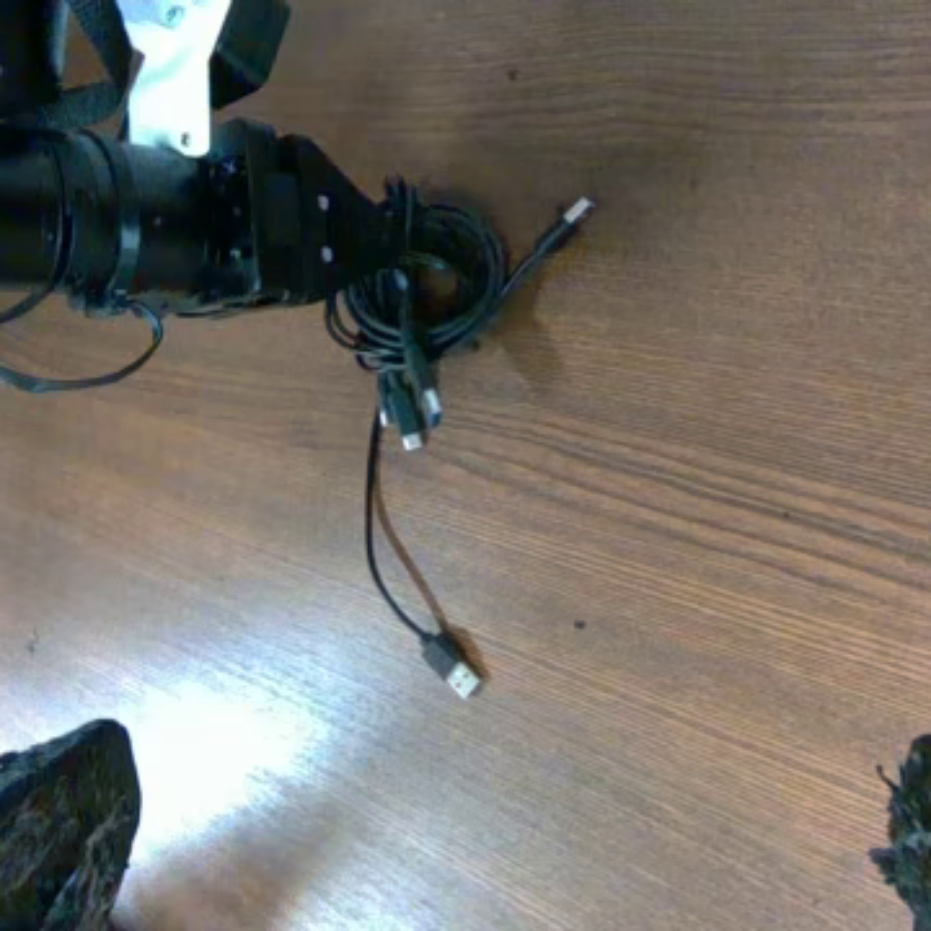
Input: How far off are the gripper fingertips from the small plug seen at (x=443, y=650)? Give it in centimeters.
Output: 29.8
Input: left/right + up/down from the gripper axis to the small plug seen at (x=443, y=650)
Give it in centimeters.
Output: left 3.9, then down 16.7
